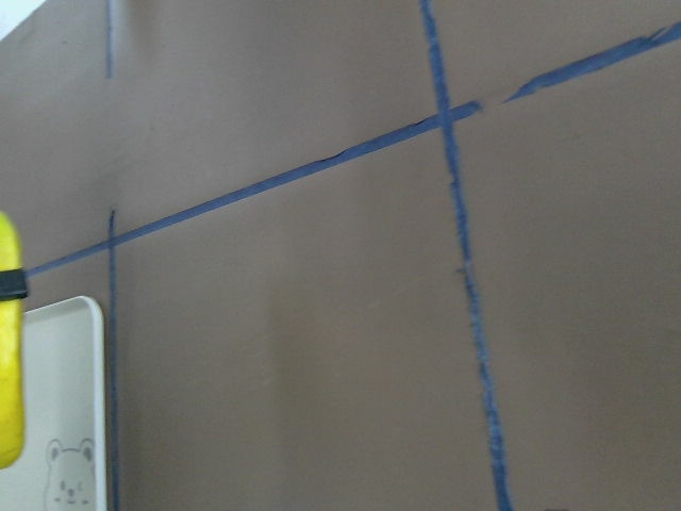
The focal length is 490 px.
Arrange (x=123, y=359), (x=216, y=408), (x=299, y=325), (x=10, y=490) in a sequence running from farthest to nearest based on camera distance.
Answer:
(x=10, y=490) > (x=123, y=359) > (x=216, y=408) > (x=299, y=325)

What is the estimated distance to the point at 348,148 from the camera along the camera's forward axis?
395 mm

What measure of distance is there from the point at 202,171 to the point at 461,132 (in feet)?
0.862

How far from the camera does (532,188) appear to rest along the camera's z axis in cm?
31.5

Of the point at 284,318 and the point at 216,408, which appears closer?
the point at 284,318

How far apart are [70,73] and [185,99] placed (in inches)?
9.92

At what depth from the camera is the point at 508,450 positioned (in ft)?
1.005

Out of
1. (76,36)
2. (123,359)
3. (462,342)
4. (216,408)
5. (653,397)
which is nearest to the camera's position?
(653,397)

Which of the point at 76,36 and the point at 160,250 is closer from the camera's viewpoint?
the point at 160,250

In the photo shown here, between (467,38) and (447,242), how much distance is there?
14.6cm

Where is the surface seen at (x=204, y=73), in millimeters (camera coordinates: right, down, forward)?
(-139, -183, 501)

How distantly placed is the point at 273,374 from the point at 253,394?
0.028m

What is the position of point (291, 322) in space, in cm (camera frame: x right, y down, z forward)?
(-4.2, 5.6, 40.8)

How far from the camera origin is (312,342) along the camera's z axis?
1.294 feet

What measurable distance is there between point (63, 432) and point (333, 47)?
515 millimetres

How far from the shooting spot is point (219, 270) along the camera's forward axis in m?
0.459

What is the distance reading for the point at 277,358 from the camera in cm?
41.1

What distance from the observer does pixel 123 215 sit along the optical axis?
55.0 cm

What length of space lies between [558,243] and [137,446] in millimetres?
438

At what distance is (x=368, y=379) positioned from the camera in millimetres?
364

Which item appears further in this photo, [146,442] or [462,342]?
[146,442]

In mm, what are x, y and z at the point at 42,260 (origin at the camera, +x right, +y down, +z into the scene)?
(-388, 8, 637)

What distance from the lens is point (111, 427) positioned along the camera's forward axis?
521 mm
